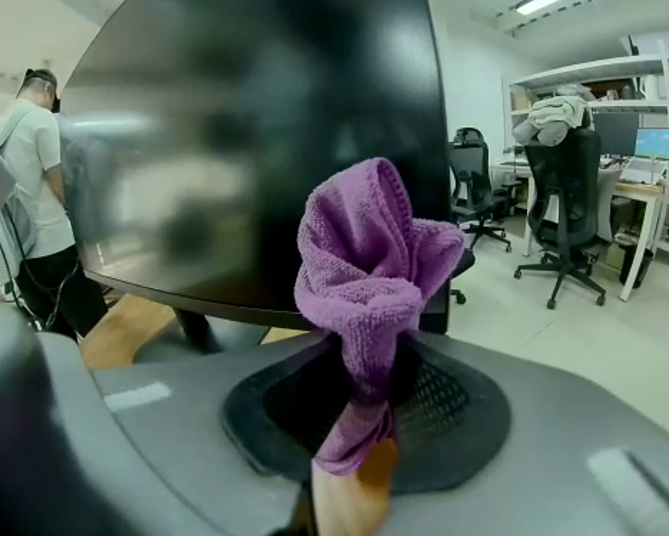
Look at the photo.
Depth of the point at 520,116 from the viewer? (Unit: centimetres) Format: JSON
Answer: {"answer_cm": 158}
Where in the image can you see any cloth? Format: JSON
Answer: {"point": [370, 264]}
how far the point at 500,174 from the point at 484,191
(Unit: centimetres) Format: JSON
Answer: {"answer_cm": 118}
